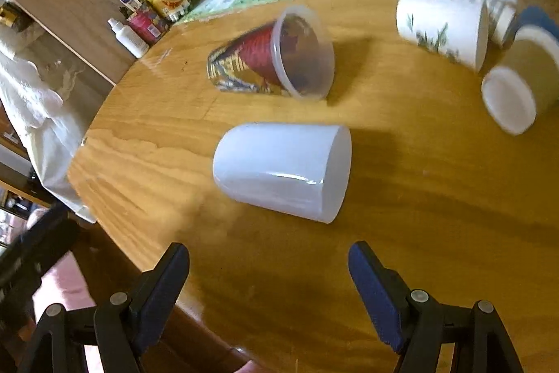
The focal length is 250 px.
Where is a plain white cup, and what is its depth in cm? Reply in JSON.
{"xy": [282, 171], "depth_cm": 14.8}
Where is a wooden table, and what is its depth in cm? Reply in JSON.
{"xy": [450, 237], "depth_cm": 13.5}
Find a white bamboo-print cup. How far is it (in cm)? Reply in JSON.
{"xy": [442, 30], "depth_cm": 14.8}
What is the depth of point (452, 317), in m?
0.06
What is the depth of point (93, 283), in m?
0.98
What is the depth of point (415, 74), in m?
0.19
